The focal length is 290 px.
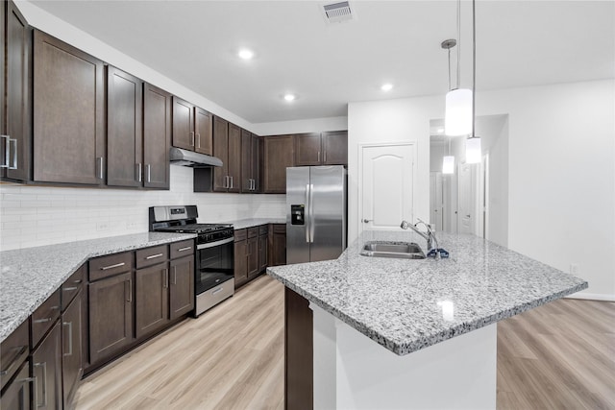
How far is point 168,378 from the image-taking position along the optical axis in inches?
80.0

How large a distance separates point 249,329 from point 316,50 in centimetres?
275

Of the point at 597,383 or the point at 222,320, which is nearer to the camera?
the point at 597,383

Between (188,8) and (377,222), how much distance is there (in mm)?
3286

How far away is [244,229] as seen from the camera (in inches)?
163

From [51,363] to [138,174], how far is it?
170 cm

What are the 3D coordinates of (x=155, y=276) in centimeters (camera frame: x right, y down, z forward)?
(-131, 61, 252)

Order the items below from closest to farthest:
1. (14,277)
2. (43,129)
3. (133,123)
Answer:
(14,277), (43,129), (133,123)

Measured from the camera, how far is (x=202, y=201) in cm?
412

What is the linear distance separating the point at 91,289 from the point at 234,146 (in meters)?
2.82

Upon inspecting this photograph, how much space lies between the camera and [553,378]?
2.02 meters

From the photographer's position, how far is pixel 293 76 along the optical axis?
11.2 ft

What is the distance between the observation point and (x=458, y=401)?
1.09m

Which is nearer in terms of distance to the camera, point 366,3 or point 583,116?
point 366,3

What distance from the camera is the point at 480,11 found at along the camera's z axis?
2230 millimetres

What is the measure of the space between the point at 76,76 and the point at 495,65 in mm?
3858

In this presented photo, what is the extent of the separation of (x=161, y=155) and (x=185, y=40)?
42.6 inches

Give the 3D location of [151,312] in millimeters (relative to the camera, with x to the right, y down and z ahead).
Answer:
(-1329, 916, 2502)

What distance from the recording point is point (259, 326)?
2.86 m

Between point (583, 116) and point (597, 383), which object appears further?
point (583, 116)

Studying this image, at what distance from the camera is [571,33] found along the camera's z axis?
255 cm

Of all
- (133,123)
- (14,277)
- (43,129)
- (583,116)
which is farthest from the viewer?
(583,116)

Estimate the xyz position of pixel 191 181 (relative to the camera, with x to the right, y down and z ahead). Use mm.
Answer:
(-1547, -308, 3928)
